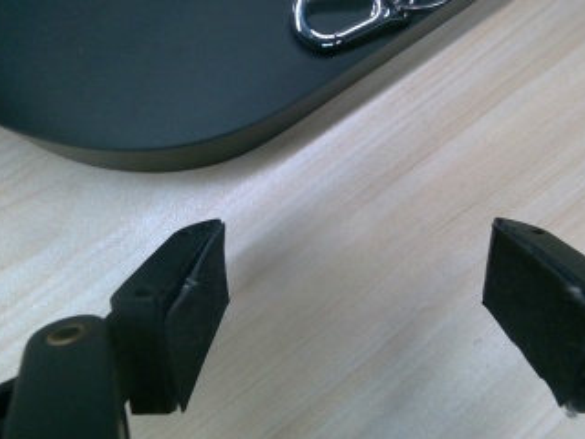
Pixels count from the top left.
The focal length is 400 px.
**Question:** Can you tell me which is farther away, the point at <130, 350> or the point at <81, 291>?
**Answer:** The point at <81, 291>

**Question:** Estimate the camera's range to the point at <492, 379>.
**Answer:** Roughly 14.3 cm

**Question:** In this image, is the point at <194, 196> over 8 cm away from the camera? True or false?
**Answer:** True

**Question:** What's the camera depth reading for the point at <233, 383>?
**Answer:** Roughly 13.4 cm

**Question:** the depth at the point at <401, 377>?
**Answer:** Roughly 14.0 cm

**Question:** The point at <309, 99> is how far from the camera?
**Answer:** Roughly 12.8 cm

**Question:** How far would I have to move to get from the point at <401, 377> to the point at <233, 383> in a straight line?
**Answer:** Roughly 5.9 cm

